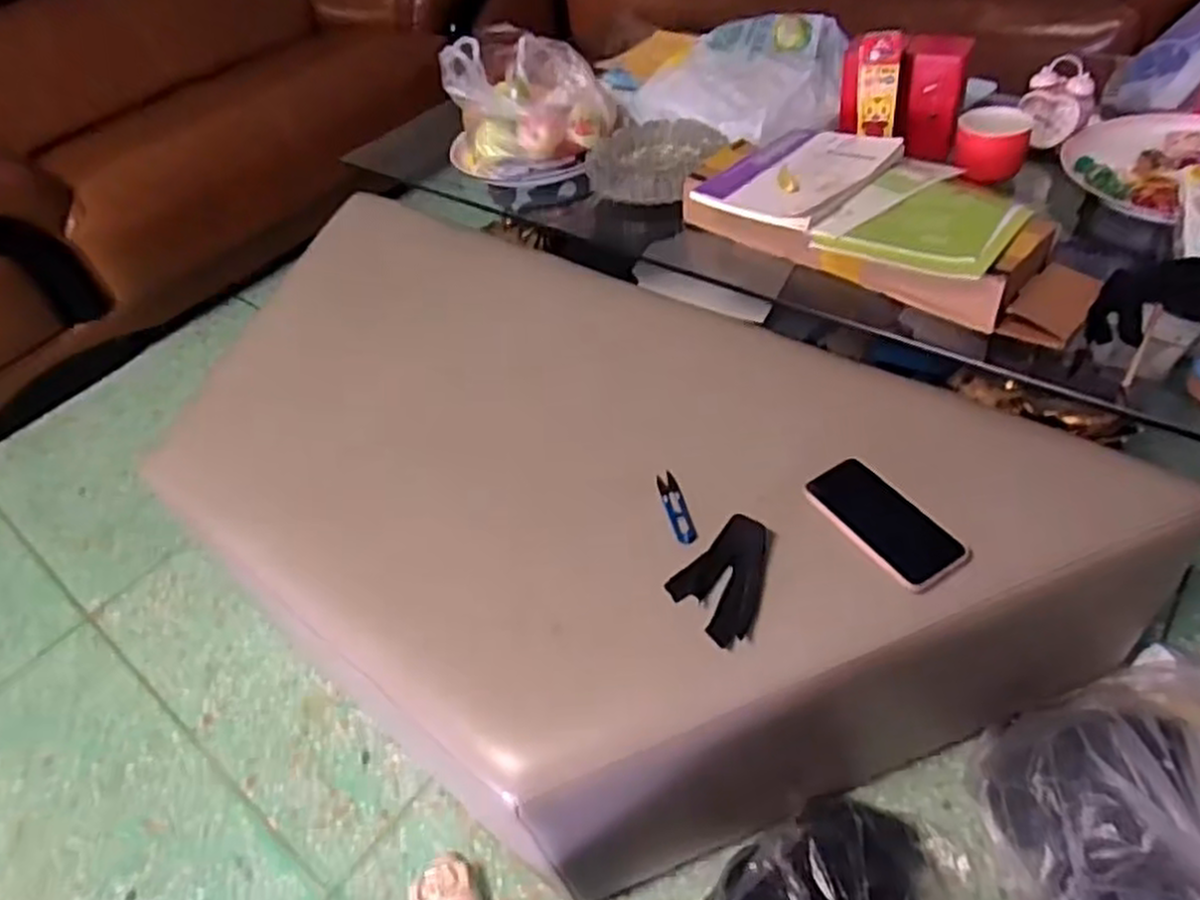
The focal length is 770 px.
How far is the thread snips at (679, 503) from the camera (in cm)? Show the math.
Edges: (665, 472), (692, 544)
True size across the view ~ 8.2 cm
Apparent size = sqrt((692 - 665)**2 + (544 - 472)**2) = 77 px
Depth = focal length * true size / apparent size = 770 * 8.2 / 77 = 82.0 cm
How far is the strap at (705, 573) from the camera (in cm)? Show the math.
Edges: (676, 603), (758, 521)
True size across the view ~ 11.1 cm
Apparent size = sqrt((758 - 676)**2 + (603 - 521)**2) = 116 px
Depth = focal length * true size / apparent size = 770 * 11.1 / 116 = 73.7 cm
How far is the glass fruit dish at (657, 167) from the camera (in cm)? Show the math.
Edges: (588, 155), (728, 143)
True size across the view ~ 22.7 cm
Apparent size = sqrt((728 - 588)**2 + (155 - 143)**2) = 141 px
Depth = focal length * true size / apparent size = 770 * 22.7 / 141 = 124.0 cm
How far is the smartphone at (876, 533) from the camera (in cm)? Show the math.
Edges: (826, 470), (946, 575)
True size across the view ~ 16.0 cm
Apparent size = sqrt((946 - 826)**2 + (575 - 470)**2) = 159 px
Depth = focal length * true size / apparent size = 770 * 16.0 / 159 = 77.5 cm
